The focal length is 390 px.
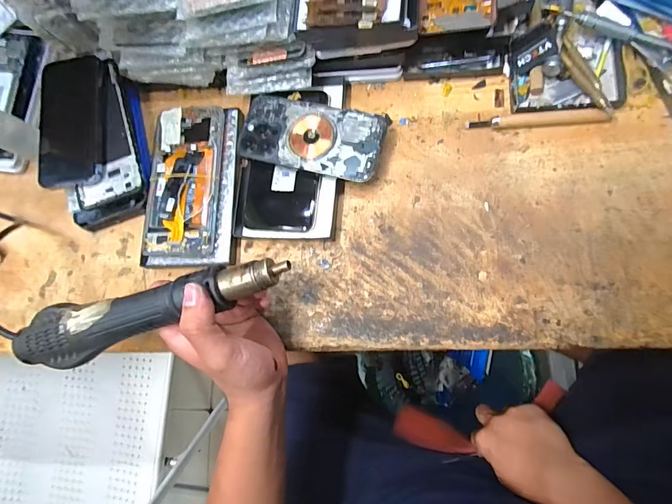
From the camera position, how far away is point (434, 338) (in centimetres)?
34.2

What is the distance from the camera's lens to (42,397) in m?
0.736

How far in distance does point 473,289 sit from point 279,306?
7.26 inches

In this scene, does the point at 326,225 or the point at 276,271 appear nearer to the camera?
the point at 276,271

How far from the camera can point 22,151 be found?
0.458 meters

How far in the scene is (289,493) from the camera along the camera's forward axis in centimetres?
46.2

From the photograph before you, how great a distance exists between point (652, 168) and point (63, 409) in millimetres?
949

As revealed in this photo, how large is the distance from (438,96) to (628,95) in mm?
174

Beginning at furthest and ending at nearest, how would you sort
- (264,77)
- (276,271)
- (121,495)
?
1. (121,495)
2. (264,77)
3. (276,271)

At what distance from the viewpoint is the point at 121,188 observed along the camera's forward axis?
0.415m

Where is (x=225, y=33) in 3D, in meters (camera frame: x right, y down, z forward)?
(-0.096, -0.191, 0.348)

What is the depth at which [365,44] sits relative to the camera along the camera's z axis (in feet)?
1.213

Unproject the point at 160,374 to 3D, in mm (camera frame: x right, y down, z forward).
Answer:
(-310, 218, 692)

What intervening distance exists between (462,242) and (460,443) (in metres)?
0.279

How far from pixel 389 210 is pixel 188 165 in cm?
21.1

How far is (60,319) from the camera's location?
0.312 metres

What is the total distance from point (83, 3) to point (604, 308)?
518mm

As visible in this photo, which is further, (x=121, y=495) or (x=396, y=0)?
(x=121, y=495)

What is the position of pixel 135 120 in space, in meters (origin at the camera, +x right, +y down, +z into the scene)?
(-0.222, -0.146, 0.445)

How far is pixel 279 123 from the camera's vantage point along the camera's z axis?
15.60 inches

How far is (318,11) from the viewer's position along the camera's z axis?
32.5 centimetres

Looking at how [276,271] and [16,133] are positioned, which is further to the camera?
[16,133]

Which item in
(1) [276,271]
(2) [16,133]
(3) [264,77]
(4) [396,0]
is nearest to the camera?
(1) [276,271]
